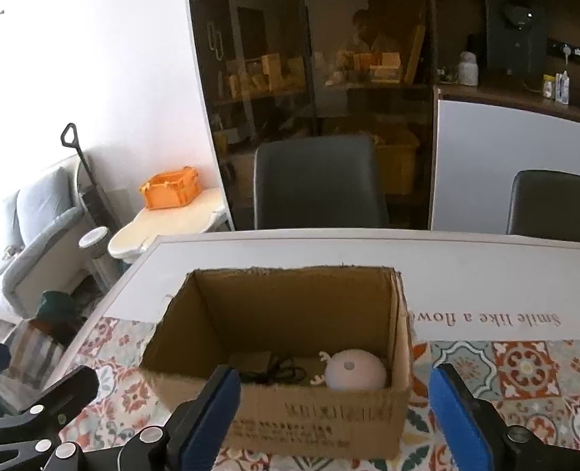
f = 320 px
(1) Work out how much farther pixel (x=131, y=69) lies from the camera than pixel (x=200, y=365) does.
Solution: 45.6 inches
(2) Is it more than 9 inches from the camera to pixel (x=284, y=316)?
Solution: yep
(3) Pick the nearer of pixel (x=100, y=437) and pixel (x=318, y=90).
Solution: pixel (x=100, y=437)
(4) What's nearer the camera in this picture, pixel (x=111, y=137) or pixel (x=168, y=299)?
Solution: pixel (x=168, y=299)
